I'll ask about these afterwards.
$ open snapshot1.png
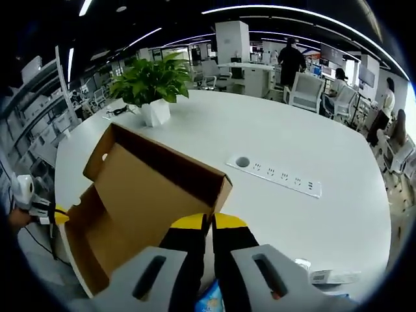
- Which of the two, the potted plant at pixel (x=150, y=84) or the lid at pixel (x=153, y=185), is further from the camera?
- The potted plant
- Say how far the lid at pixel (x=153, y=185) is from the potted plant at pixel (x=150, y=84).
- 45.2 cm
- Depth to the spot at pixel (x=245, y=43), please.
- 387.6 cm
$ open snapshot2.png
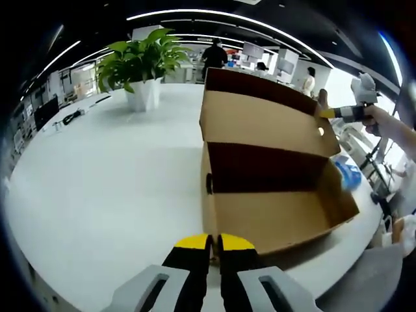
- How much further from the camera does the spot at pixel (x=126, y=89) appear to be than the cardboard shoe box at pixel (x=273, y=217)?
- 12.2 cm
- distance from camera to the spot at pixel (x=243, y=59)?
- 245.4 cm
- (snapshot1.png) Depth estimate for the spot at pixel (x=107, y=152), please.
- 26.9 cm
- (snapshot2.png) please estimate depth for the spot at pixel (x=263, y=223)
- 19.9 cm
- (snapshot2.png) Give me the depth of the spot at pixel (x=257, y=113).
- 24.0 cm
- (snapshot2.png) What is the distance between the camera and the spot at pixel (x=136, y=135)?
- 32.8 cm
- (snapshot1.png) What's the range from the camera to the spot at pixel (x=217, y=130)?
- 52.9 cm
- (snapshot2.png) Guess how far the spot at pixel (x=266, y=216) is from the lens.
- 21.0 cm
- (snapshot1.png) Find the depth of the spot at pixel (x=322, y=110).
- 161.9 cm
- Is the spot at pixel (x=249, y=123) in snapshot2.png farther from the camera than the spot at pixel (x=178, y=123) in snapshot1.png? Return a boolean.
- False
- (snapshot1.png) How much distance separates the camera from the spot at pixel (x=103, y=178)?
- 24.0 cm
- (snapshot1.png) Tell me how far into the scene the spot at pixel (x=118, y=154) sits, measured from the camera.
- 25.8 cm
